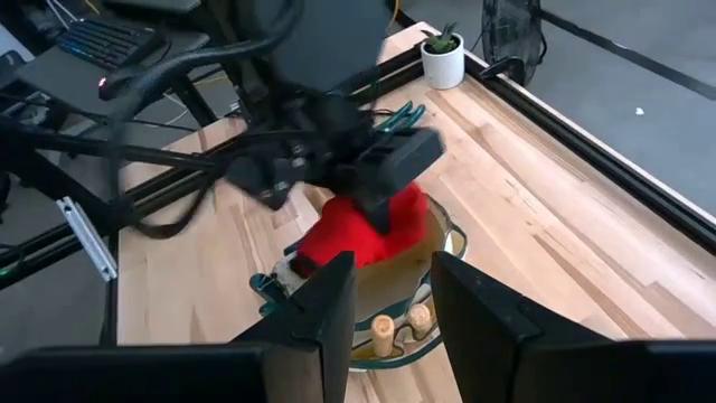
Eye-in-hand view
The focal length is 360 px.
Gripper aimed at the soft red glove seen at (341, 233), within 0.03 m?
no
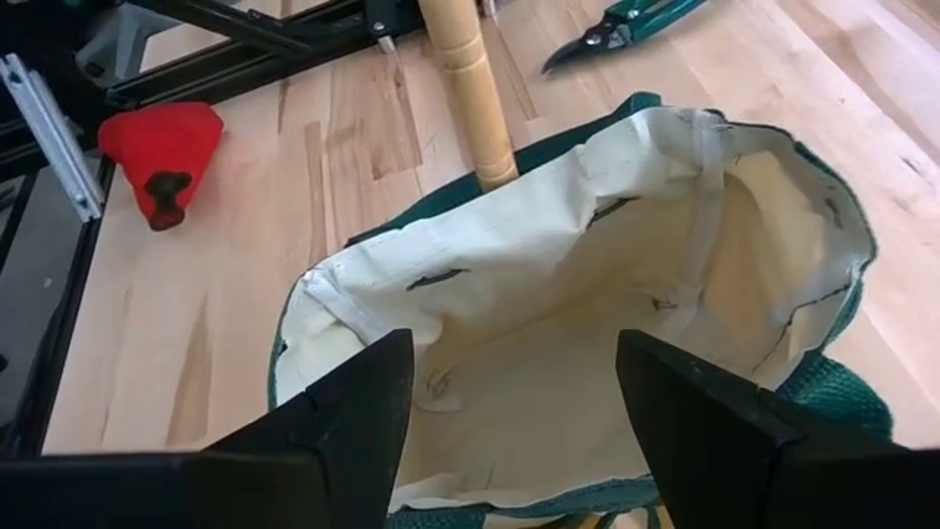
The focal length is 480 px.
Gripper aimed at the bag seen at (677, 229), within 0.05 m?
no
